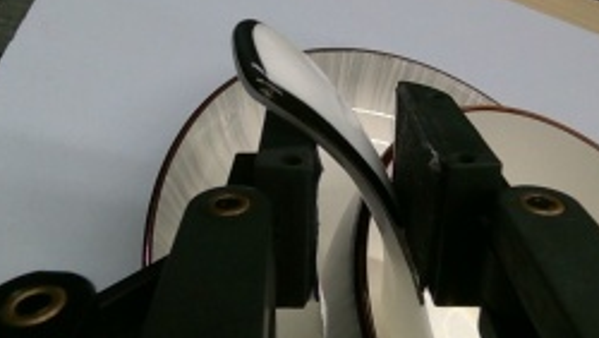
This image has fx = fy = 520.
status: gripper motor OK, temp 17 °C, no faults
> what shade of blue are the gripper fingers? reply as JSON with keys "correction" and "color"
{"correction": "the gripper fingers aren't blue", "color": "black"}
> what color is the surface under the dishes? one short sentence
The surface is a pale grayish white.
> How much distance separates the camera from the point at 276,10? I need it in inches. Reply in plain English.
The camera is 10 in from the point at 276,10.
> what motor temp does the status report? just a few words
17 °C
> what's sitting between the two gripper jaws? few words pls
a shiny spoon-like utensil
> Which is the more distant of the point at 492,25 and the white spoon near 319,121? Reply in plain English.
Farther: the point at 492,25
> Is the point at 61,197 located more distant from the camera compared to the point at 468,70? Reply YES or NO.
NO
> The point at 87,236 is how far from the camera? I need it in inches. Reply in plain English.
Estimated at 6 in.
